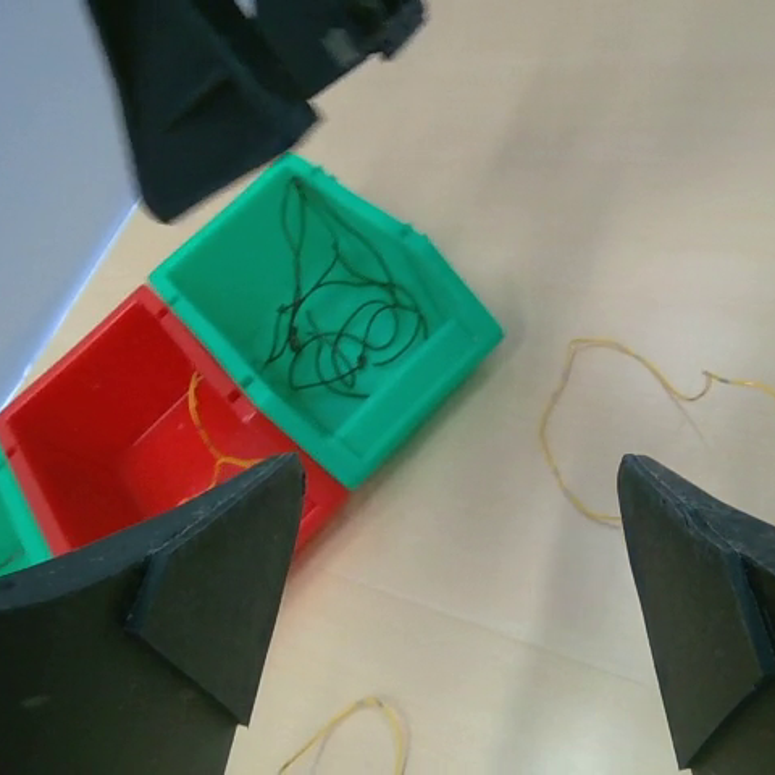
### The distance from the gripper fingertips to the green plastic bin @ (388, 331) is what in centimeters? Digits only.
26.8

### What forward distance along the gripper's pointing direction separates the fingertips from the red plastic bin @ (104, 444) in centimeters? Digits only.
15.1

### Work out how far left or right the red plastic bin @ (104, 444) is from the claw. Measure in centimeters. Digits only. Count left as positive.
24.0

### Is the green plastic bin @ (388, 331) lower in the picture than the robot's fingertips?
no

